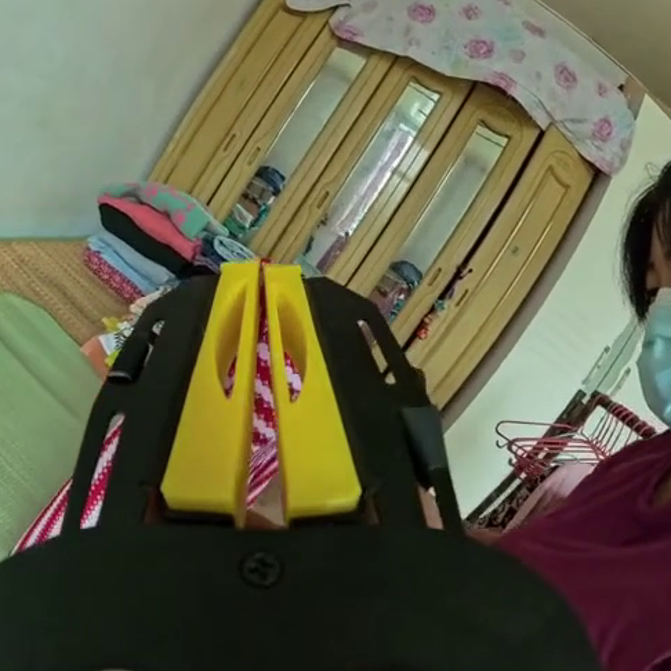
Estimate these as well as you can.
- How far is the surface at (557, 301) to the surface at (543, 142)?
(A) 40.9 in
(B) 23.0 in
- A
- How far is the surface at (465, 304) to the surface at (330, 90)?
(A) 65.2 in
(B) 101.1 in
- A
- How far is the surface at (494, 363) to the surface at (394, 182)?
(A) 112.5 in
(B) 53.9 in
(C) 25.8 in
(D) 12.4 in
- B
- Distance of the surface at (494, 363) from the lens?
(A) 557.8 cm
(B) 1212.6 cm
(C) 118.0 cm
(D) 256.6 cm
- D
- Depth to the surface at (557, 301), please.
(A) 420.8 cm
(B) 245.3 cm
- B
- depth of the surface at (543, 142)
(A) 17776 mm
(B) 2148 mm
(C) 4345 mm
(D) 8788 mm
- B
